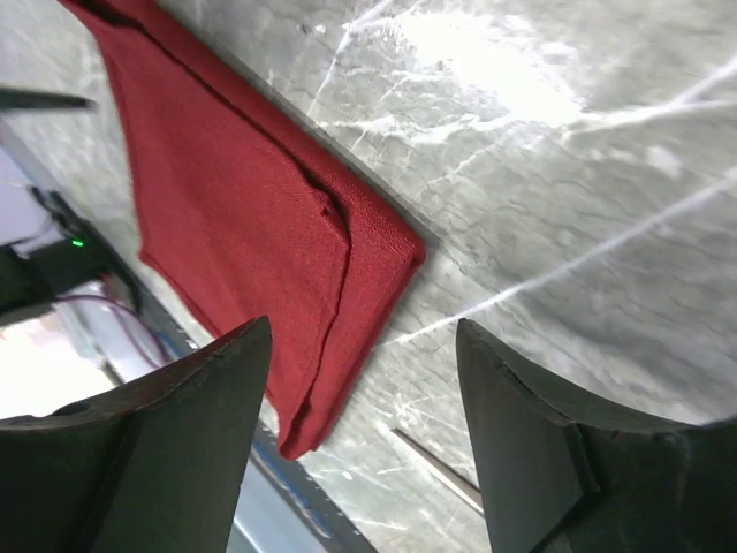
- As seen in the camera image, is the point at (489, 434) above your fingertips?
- no
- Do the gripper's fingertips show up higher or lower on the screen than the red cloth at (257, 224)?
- lower
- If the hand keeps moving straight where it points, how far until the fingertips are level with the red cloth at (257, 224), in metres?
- 0.099 m
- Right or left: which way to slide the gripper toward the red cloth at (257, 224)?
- left
